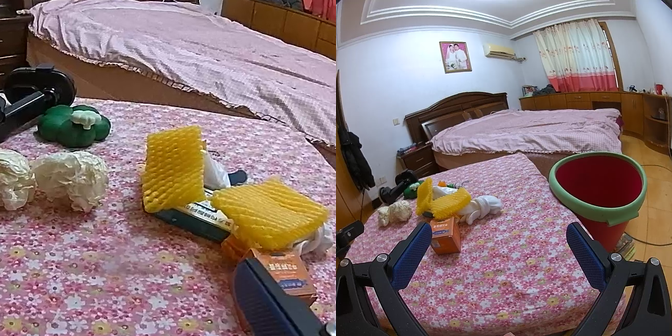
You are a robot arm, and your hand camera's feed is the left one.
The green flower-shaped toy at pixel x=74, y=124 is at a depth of forty-one centimetres.
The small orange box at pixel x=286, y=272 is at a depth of twenty-three centimetres.
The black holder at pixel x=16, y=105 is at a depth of thirty-nine centimetres.
